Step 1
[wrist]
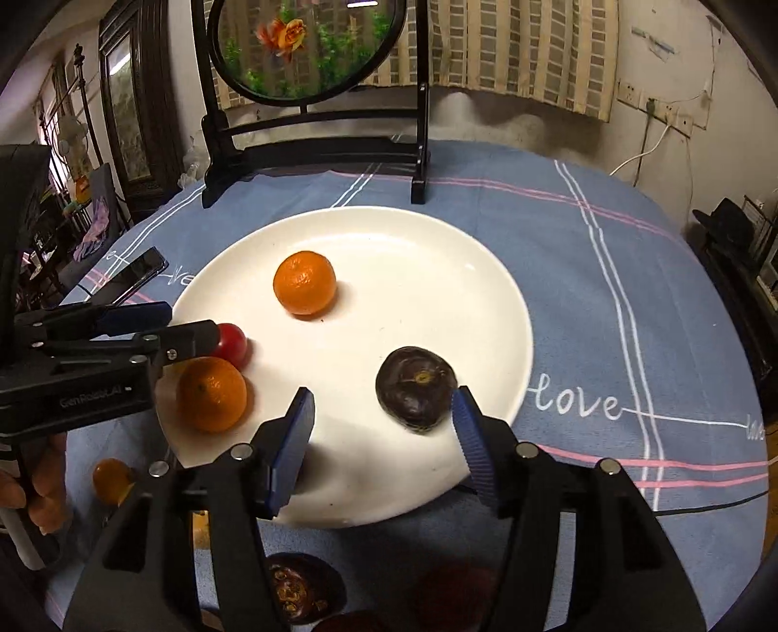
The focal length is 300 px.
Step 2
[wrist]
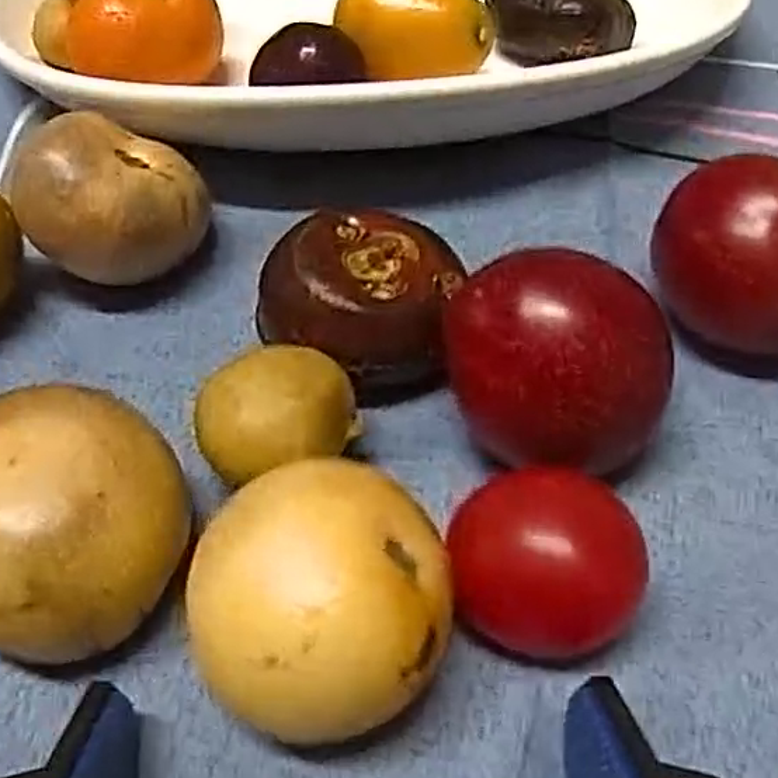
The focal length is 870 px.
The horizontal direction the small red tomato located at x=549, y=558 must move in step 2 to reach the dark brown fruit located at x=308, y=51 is left.
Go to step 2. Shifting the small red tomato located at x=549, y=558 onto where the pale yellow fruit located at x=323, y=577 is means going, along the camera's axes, 3 centimeters left, 0 centimeters down and 1 centimeter back.
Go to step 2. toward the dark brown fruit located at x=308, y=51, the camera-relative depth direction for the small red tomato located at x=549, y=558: farther
